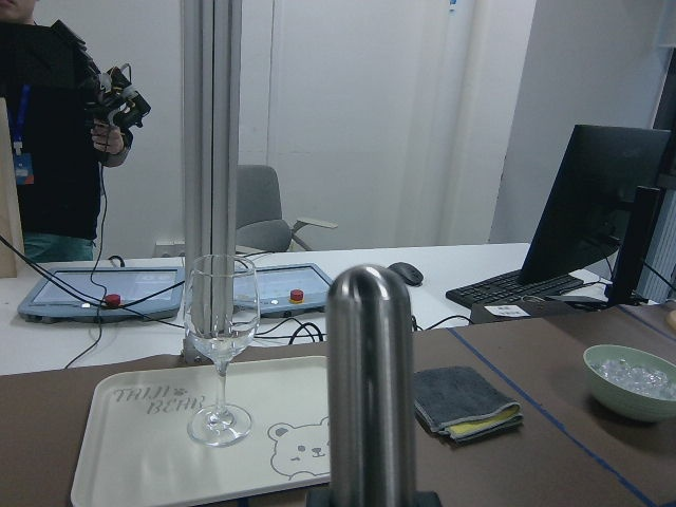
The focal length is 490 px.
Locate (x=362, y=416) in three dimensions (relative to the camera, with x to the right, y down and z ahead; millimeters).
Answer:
(6, 37, 114)

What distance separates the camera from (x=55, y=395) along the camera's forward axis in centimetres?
58.2

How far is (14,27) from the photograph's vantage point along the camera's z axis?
1007mm

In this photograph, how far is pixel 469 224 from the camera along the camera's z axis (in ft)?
8.355

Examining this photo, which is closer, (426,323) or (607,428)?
(607,428)

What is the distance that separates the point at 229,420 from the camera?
55.8 cm

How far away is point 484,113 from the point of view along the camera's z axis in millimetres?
2417

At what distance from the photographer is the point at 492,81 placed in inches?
92.74

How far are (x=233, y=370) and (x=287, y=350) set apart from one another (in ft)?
0.320

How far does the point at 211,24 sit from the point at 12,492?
0.501 m

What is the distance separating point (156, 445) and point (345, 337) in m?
0.477

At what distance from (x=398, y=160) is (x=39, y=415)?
2587 mm

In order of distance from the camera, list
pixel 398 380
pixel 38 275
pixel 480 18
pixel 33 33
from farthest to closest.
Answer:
pixel 480 18 > pixel 38 275 > pixel 33 33 > pixel 398 380

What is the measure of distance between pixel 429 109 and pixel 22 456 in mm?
2618

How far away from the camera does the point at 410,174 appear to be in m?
2.965

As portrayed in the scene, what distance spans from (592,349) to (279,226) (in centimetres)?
173.1

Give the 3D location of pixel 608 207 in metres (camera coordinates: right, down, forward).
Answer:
(0.591, -0.107, 1.072)

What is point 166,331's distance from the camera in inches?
38.01

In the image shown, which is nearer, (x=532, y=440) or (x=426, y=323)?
(x=532, y=440)

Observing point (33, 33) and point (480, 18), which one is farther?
point (480, 18)

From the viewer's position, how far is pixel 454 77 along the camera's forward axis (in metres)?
2.564

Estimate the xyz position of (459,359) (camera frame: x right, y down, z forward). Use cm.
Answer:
(18.5, 15.7, 74.8)

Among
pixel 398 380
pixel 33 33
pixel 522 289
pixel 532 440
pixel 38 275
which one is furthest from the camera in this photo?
pixel 522 289
